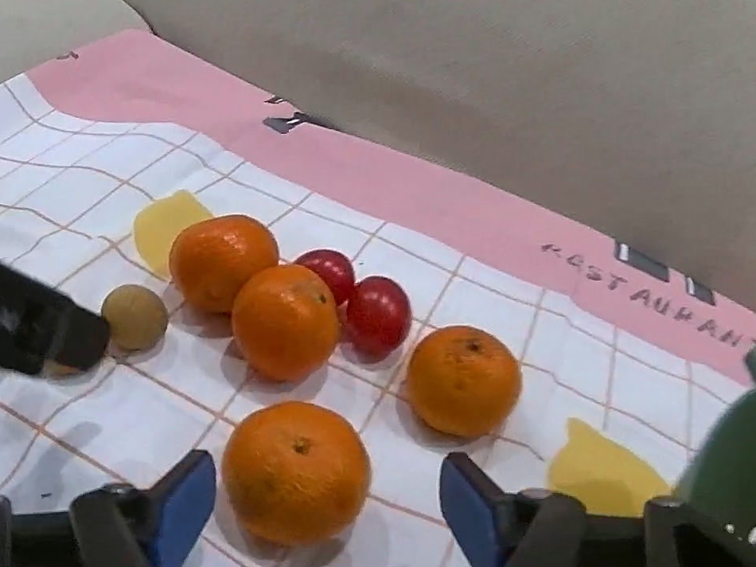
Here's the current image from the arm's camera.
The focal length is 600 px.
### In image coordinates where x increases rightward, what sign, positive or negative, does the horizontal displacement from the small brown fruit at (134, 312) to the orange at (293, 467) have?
positive

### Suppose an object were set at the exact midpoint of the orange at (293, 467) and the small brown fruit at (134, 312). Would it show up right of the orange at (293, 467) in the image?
no

